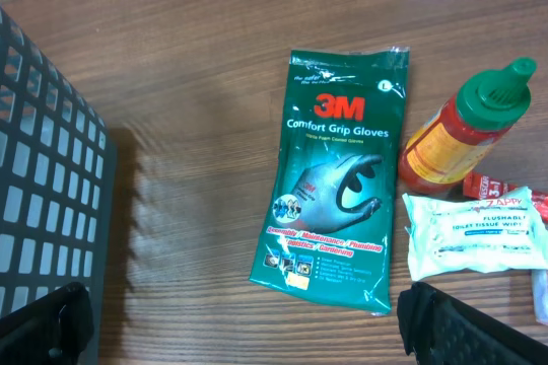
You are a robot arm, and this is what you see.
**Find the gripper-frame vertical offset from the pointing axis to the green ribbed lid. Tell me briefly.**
That's 3.0cm up, gripper frame.

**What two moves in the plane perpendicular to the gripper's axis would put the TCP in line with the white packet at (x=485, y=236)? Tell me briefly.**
Move the gripper 21.3cm to the right and 10.2cm down.

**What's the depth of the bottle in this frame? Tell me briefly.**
Looks like 25.3cm.

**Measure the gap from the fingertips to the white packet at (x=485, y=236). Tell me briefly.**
29.4cm in a straight line.

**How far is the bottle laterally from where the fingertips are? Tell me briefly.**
Roughly 15.5cm to the right for the bottle.

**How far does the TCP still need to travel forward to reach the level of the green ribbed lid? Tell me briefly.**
Estimated 14.3cm.

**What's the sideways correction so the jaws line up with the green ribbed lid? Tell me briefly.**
From here, 15.7cm to the right.

